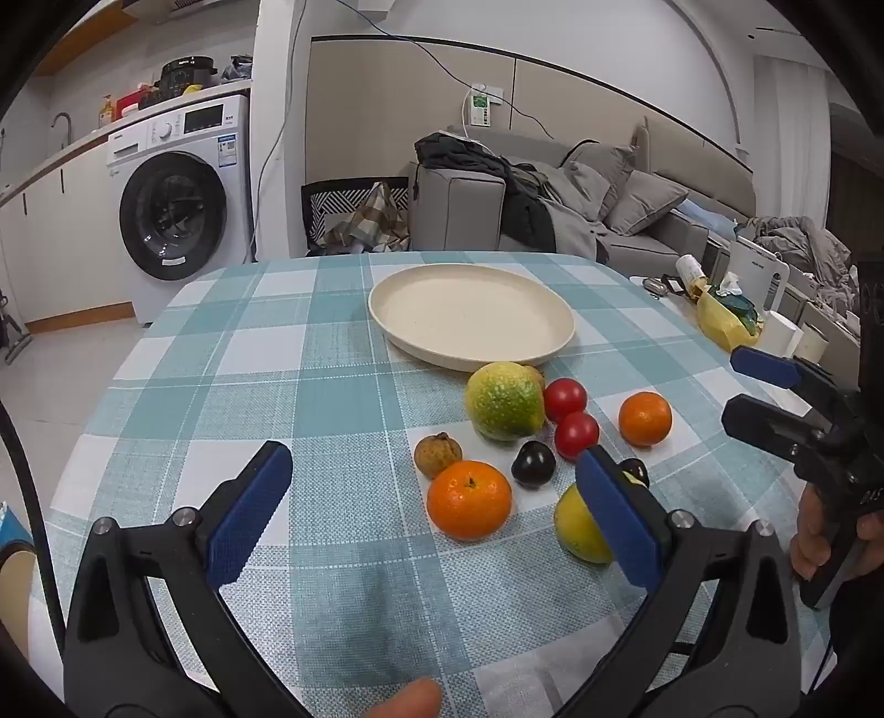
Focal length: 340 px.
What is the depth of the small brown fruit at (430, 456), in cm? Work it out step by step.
True size ~ 3.0 cm
Endpoints: (417, 466), (454, 440)
Size in the image = sqrt((454 - 417)**2 + (466 - 440)**2) = 45 px
Depth = focal length * true size / size in the image = 340 * 3.0 / 45 = 22.7 cm
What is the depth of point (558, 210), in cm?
128.6
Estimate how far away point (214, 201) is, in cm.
107.4
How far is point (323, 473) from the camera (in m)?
0.221
